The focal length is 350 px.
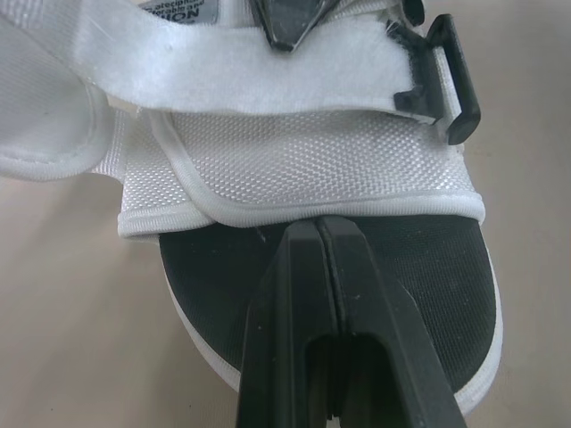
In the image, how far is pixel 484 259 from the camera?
3.92 inches

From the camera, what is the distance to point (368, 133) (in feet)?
0.317

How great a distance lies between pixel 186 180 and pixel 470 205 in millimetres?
83

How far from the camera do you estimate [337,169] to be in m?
0.095

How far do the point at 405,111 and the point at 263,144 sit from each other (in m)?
0.039

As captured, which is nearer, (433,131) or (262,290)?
(262,290)

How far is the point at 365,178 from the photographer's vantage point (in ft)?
0.309

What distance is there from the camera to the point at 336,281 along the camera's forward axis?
0.204ft

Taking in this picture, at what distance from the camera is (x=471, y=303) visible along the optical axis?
9.4 centimetres

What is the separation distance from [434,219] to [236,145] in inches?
2.41

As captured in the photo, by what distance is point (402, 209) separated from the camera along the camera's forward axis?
0.095 metres

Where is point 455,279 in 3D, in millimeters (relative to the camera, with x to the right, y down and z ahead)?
(47, 17, 96)

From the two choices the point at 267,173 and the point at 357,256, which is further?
the point at 267,173

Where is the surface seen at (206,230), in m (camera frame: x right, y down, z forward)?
(-0.025, 0.004, 0.109)

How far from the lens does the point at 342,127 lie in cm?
9.9

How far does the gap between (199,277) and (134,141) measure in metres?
0.053

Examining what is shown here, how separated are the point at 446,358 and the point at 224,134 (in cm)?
8.7

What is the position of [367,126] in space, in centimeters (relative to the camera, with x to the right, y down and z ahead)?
(2.3, -2.6, 9.9)

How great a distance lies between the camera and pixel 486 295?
0.094 meters

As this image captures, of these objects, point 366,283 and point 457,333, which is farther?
point 457,333
